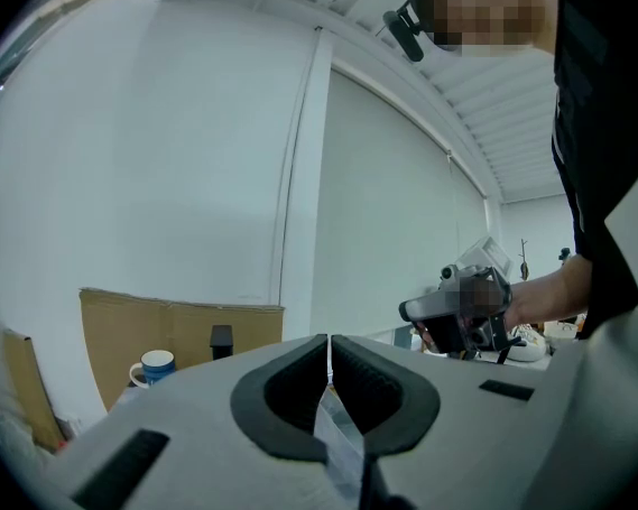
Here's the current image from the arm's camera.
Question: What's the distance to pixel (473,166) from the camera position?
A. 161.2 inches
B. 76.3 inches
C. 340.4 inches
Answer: B

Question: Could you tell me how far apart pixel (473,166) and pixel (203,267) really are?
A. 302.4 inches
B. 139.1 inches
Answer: B

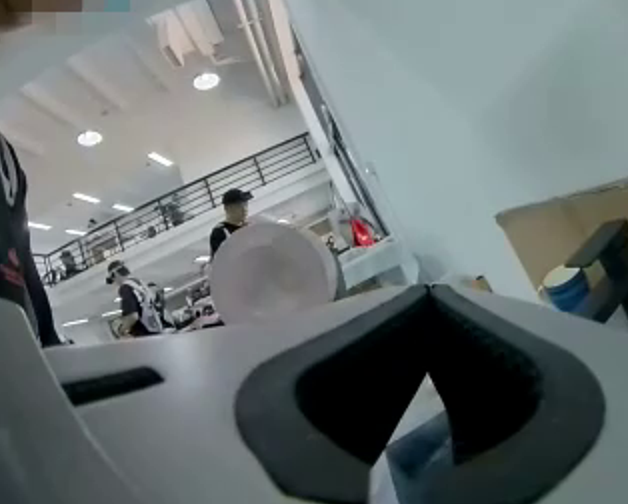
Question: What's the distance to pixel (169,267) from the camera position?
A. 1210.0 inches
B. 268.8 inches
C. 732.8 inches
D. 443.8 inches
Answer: B

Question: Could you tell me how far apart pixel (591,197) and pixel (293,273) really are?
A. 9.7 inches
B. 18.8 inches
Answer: B

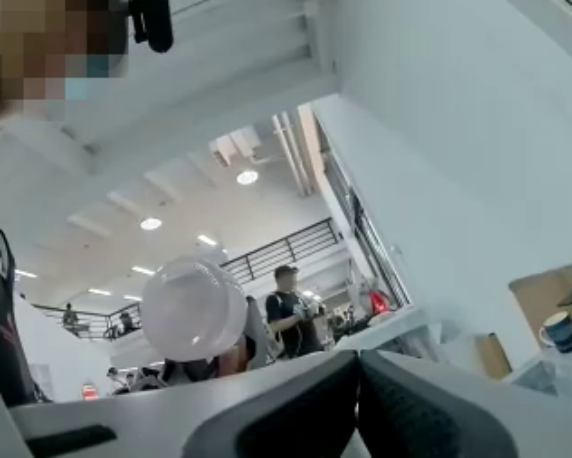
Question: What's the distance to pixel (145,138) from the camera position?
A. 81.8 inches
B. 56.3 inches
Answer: A

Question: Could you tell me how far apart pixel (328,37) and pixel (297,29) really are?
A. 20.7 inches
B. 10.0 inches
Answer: B

